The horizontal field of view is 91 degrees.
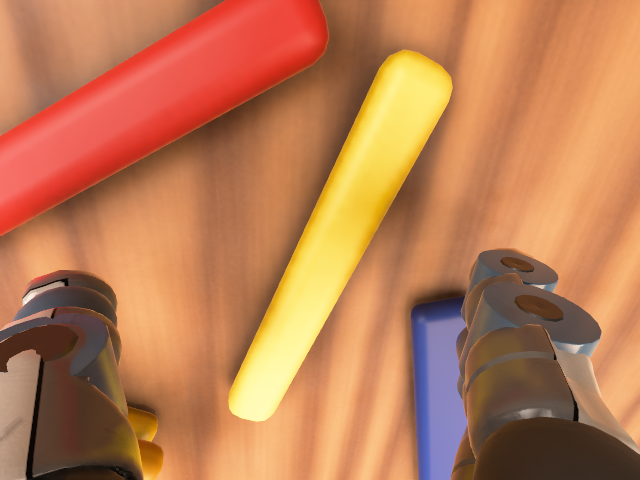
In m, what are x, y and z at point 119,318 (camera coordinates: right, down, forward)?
(-0.096, 0.038, 0.151)

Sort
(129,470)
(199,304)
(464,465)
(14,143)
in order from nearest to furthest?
(129,470) < (464,465) < (14,143) < (199,304)

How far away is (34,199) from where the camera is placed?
0.348ft

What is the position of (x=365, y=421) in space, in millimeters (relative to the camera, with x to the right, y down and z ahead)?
(28, 112, 195)

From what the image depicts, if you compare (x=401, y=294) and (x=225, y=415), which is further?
(x=225, y=415)

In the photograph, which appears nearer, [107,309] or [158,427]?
[107,309]

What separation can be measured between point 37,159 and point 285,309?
3.86 inches

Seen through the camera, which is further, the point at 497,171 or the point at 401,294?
the point at 401,294

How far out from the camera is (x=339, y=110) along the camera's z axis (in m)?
0.118

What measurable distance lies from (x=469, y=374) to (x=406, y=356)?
11.5cm

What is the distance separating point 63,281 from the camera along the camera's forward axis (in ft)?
0.305

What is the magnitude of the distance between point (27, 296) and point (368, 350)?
0.467 feet

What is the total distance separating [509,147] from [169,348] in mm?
182

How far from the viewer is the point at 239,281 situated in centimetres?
14.6

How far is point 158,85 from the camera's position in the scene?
9.3 centimetres

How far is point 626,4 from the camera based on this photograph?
0.109 meters

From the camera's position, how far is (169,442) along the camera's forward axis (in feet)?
0.627

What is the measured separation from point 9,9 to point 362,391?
0.219 meters

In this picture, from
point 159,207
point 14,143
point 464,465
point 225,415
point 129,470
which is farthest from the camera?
point 225,415

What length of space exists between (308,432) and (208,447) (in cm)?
6.3

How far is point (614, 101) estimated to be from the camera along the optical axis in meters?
0.123

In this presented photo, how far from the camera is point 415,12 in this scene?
10.6 cm

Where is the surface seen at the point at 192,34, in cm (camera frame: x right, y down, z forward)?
(-3.6, -5.8, 8.9)
